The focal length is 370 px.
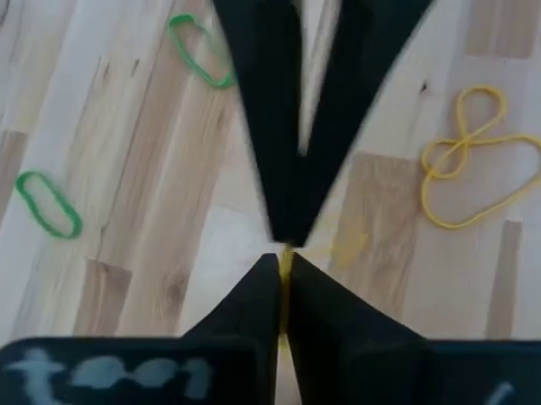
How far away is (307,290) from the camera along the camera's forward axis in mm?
80

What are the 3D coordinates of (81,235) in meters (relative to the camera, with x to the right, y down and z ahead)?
(-0.144, 0.025, 0.269)

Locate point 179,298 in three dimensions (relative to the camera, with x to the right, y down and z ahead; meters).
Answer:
(-0.062, 0.065, 0.244)

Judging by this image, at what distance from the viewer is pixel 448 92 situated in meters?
0.23

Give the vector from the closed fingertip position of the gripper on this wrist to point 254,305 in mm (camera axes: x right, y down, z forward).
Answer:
(-7, 0, -38)

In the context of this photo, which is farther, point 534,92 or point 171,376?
point 534,92

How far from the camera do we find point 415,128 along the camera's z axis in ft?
0.77

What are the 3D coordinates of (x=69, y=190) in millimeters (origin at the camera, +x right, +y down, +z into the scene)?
(-159, -9, 279)

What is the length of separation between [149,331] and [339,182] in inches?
6.39

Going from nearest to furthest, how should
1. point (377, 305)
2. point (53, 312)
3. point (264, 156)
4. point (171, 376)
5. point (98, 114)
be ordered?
point (171, 376) → point (264, 156) → point (377, 305) → point (53, 312) → point (98, 114)

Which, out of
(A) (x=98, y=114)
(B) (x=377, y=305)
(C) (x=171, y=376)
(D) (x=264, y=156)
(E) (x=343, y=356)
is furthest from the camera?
(A) (x=98, y=114)

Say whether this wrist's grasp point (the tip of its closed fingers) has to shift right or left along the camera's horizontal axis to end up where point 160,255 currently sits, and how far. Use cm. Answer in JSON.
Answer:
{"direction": "left", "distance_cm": 8.2}

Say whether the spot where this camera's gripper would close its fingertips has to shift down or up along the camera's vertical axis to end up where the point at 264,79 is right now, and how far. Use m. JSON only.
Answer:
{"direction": "up", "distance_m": 0.045}

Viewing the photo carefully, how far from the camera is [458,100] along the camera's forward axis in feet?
0.76

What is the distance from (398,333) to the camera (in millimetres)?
63

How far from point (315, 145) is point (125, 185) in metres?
0.23

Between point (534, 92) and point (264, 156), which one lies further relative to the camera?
point (534, 92)

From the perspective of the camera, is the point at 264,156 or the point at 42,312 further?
the point at 42,312

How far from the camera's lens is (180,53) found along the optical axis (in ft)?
0.92

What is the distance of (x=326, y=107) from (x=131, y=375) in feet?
0.19

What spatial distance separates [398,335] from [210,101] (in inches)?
9.33

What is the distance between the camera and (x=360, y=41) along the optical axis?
2.67 inches

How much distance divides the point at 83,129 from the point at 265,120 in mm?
262

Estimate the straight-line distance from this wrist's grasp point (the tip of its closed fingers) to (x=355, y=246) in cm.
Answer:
12.8

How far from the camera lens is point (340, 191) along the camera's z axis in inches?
9.30

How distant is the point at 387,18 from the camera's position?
66 millimetres

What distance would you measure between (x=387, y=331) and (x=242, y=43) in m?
0.06
